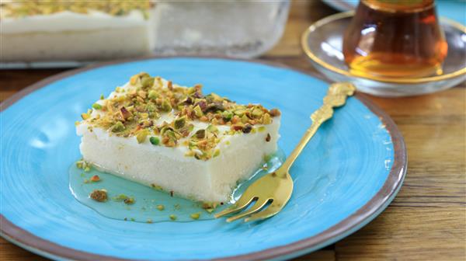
Which is nearer to us in this shot, the fork handle at (x=321, y=116) or the fork tine at (x=250, y=210)?
=> The fork tine
What's the biggest dimension of the white dessert slice at (x=178, y=137) in centimeters? Round it.
=> 10 cm
Based on this photo, what's the distance between the white dessert slice at (x=178, y=137) and the golden dessert fork at (x=281, y=175) in centimeters? Round it.
=> 5 cm
